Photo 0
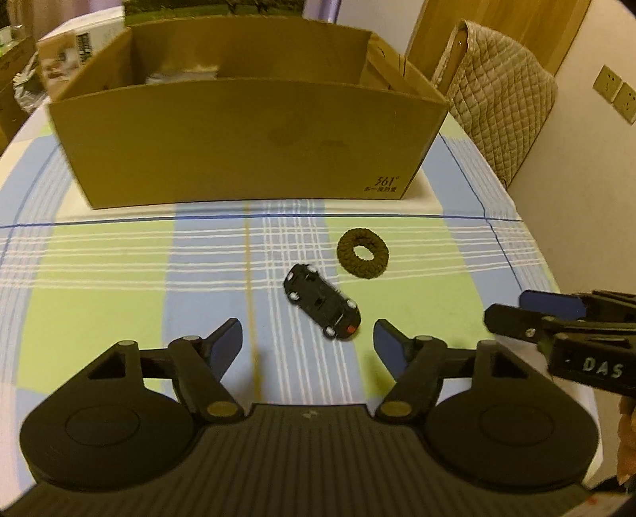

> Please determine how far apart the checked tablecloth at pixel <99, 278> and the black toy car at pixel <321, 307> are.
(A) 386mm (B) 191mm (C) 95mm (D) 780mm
(B) 191mm
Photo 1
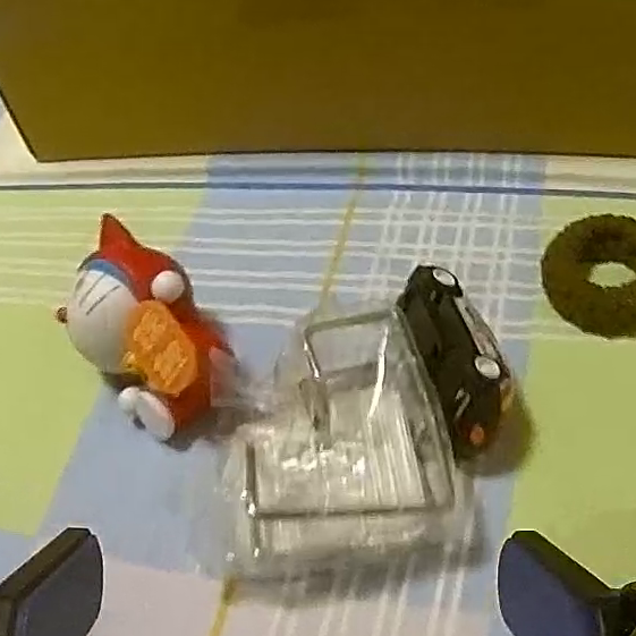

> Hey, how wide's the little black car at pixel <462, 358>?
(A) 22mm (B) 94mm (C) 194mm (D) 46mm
(A) 22mm
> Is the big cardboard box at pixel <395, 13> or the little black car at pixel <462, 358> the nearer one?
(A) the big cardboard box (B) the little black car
(B) the little black car
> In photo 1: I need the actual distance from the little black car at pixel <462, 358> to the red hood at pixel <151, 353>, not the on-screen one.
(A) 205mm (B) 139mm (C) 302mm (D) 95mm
(D) 95mm
